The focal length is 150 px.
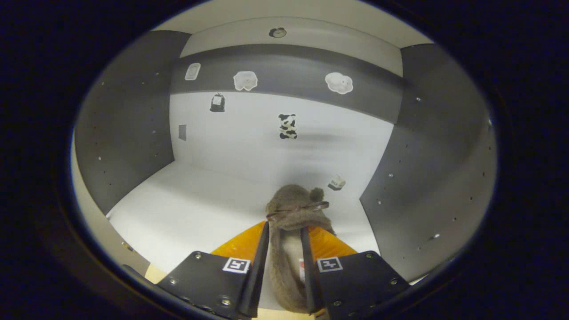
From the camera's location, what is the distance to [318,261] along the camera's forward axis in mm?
64

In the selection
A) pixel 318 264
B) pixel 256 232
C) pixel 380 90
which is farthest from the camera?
pixel 380 90

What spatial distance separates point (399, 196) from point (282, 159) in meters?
0.23

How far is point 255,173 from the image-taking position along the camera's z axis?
0.988ft

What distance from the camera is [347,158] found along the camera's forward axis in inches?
10.30

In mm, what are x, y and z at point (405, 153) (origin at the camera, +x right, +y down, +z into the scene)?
(198, -19, 174)

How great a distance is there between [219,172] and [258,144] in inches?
5.17

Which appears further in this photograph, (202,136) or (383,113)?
(202,136)

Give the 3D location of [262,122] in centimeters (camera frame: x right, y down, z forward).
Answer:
(-4.2, -8.4, 24.7)

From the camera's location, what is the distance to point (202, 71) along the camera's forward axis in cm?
19.7

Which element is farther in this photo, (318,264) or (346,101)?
(346,101)

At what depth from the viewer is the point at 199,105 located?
236 millimetres

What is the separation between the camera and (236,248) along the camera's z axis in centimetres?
8.5

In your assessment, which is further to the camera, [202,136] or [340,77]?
[202,136]

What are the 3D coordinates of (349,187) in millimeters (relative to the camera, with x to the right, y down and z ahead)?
(144, 62, 294)

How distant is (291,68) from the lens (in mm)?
192

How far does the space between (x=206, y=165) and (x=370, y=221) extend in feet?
1.29

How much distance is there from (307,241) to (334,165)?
202 mm

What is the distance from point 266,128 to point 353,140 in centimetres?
16.3

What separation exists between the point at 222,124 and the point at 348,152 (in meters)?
0.26

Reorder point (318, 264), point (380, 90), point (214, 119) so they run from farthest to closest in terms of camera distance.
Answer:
point (214, 119), point (380, 90), point (318, 264)

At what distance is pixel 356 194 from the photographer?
0.30 meters

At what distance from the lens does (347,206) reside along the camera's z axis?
276 mm
